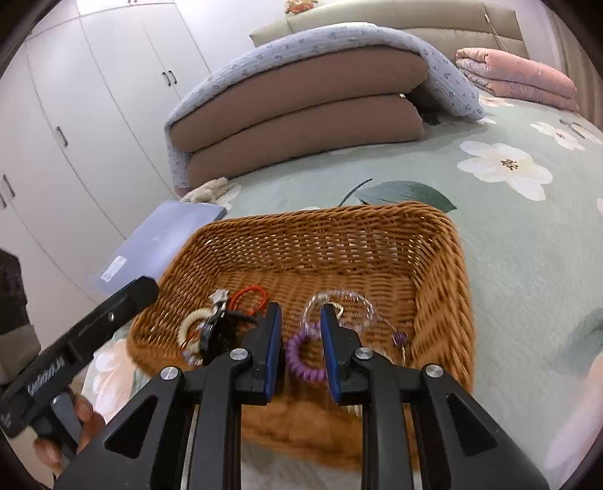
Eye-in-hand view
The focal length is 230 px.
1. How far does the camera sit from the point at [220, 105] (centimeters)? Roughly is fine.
About 42 cm.
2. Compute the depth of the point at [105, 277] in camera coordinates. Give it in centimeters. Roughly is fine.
It's roughly 31 cm from the lens.
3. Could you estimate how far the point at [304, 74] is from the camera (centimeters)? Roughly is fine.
Estimated at 36 cm.
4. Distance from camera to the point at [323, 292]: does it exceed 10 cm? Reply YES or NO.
YES
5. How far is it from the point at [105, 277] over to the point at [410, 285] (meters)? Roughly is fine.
Approximately 0.47 m.
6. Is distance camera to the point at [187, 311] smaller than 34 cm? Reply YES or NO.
YES
